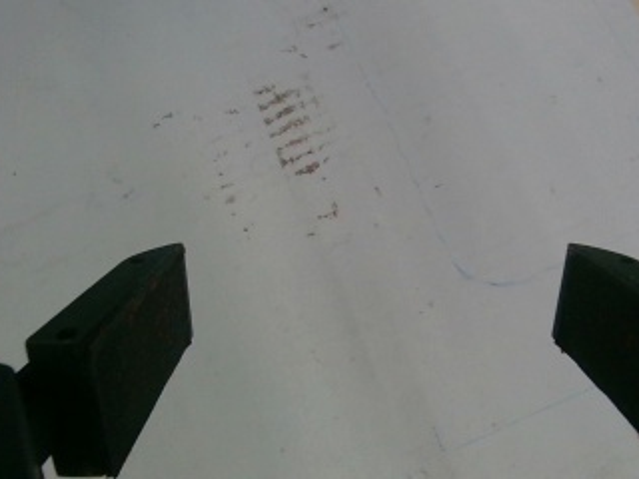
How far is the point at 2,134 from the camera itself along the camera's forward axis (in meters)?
0.30

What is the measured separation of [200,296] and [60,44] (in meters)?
0.21

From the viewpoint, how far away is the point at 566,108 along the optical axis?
293 mm

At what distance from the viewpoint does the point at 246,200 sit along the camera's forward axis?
0.936 ft

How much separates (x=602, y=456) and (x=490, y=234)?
14.2cm

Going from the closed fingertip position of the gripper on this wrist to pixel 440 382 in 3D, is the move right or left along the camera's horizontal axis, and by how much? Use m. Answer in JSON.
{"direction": "right", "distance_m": 0.060}

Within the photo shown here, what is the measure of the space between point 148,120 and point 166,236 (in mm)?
84

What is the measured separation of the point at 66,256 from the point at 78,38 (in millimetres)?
162

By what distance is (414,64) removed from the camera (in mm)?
304

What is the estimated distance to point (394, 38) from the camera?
30.9 cm

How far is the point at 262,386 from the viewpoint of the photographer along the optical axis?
0.26 meters

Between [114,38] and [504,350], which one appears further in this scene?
[114,38]

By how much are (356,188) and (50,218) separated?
7.92 inches

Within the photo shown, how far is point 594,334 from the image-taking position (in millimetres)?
84

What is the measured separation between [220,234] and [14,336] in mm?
140

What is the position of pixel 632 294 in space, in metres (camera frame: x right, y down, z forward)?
(0.055, 0.010, 0.074)

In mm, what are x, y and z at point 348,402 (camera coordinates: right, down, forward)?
(17, 96, 255)

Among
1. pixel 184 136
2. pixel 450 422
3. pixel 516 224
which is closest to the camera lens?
pixel 450 422

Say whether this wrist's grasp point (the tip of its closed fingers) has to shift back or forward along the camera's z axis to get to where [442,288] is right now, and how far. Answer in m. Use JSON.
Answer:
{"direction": "forward", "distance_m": 0.156}

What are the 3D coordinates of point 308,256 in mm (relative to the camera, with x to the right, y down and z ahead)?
(-7, 11, 275)

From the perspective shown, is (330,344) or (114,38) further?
(114,38)

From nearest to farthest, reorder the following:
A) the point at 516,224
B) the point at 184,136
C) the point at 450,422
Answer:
the point at 450,422, the point at 516,224, the point at 184,136

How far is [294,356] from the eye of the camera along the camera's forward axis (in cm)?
26.2

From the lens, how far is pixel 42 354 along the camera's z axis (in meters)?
0.06

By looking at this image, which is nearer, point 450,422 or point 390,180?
point 450,422

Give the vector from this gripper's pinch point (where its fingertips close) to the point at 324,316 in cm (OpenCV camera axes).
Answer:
(-0.9, 4.1, 15.5)

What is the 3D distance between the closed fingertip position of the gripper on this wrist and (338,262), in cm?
16.2
